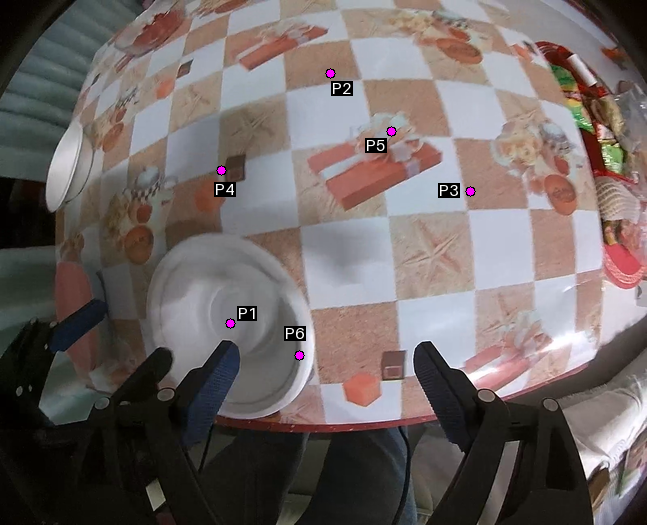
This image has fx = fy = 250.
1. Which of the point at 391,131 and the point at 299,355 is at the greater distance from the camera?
point at 391,131
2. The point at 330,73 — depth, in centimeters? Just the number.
15.6
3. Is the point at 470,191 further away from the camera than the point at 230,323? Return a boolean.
False
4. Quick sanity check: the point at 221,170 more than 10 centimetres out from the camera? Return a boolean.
True
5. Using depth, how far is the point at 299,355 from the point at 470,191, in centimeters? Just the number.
16.2
